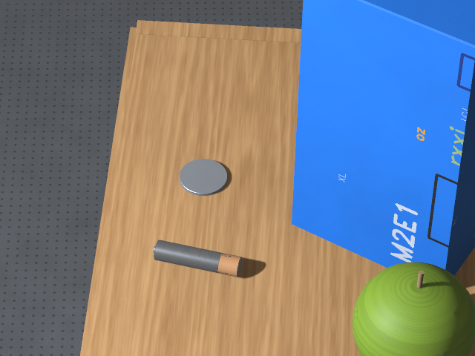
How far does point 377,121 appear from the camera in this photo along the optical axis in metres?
0.92

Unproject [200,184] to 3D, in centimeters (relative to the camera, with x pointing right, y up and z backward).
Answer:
(-2.0, -0.3, -102.6)

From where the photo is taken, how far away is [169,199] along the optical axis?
102.1 cm

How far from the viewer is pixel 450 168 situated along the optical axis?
0.92 metres

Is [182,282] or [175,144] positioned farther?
[175,144]

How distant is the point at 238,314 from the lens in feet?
3.18

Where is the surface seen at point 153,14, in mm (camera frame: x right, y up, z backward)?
(-128, 249, -2952)

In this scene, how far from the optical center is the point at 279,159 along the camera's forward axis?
3.419 feet

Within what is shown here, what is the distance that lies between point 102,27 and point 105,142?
24.2 centimetres

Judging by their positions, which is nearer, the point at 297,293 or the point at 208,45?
the point at 297,293

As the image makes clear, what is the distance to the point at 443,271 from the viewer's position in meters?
0.92

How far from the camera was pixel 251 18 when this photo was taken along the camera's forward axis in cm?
295.0

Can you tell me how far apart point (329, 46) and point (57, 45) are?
6.633ft

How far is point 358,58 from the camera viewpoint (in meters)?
0.90

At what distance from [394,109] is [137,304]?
16.7cm

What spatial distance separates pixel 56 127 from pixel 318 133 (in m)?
1.86

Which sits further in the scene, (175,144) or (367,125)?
(175,144)

